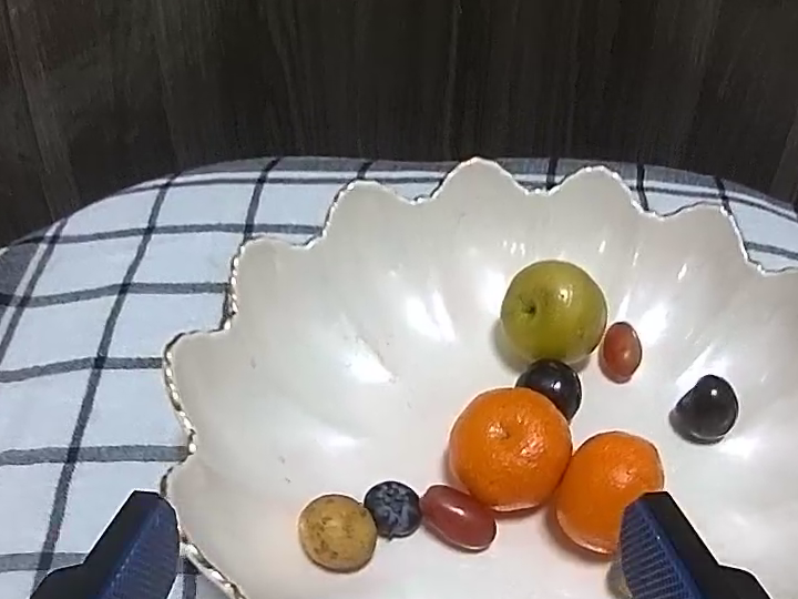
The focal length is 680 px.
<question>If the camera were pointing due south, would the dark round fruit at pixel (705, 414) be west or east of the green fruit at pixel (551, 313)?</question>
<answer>west</answer>
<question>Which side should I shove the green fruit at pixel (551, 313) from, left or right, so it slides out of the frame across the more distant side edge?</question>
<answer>right</answer>
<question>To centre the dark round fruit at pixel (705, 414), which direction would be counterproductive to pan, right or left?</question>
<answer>left</answer>
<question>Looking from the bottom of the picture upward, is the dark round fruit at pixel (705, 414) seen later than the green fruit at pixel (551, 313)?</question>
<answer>no</answer>
